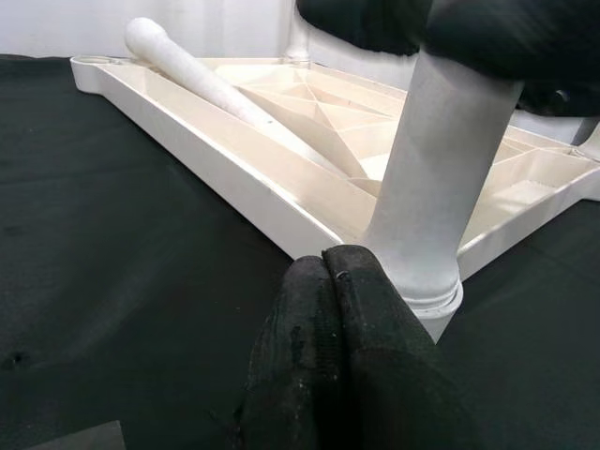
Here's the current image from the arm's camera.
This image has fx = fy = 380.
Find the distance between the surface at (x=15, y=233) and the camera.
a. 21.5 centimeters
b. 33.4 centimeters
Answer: a.
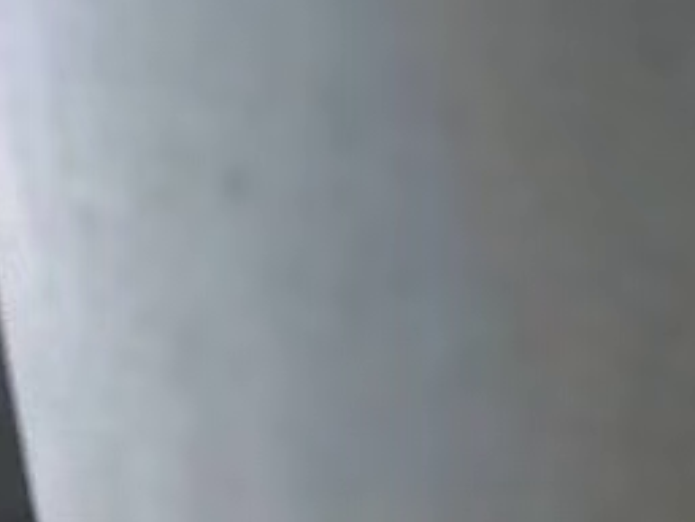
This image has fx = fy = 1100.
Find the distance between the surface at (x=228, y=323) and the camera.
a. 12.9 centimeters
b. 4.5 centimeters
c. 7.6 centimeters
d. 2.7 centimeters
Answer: b.
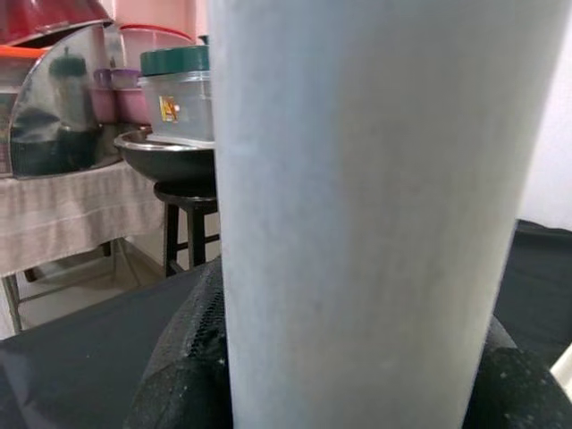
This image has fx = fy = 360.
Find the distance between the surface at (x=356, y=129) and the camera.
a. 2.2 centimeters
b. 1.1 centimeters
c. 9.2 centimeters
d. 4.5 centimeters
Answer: d.
